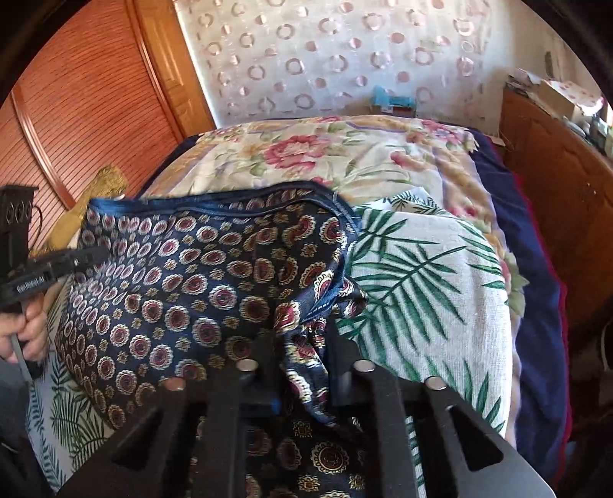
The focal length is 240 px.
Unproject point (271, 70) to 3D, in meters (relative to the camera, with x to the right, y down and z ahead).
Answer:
(-0.272, -1.443, 1.374)

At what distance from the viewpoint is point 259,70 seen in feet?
4.547

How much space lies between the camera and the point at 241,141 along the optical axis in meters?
1.007

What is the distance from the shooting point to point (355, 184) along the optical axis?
63.8 centimetres

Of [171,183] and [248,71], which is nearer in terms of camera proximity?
[171,183]

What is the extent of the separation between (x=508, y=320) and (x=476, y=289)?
0.035 meters

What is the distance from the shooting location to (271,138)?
0.969 m

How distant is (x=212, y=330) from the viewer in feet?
0.423

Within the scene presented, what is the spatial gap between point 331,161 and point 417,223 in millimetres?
652

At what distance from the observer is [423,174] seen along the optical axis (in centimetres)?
63.1

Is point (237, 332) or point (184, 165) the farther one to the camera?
point (184, 165)

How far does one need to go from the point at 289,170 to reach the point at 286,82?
125.4 cm

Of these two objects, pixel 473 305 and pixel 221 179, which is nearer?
pixel 473 305

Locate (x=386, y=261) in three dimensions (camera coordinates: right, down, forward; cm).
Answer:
(5.6, 0.0, 16.4)

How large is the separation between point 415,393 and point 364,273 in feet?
0.335

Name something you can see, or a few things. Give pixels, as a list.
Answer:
- wooden wardrobe door (88, 115)
- garment (184, 291)

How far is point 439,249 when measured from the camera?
0.525 feet

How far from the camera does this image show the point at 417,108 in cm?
130.1
